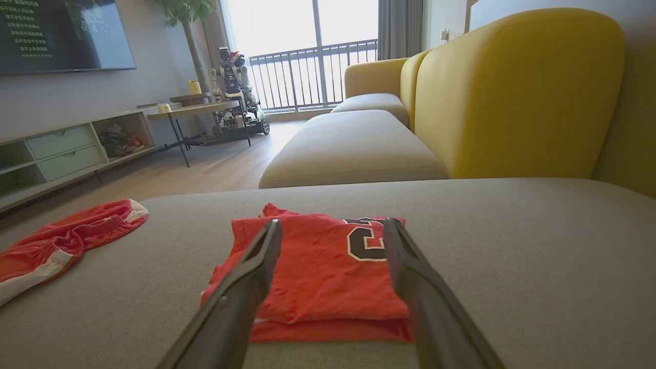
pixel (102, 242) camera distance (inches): 15.8
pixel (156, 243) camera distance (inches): 15.0
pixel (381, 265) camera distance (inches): 9.3
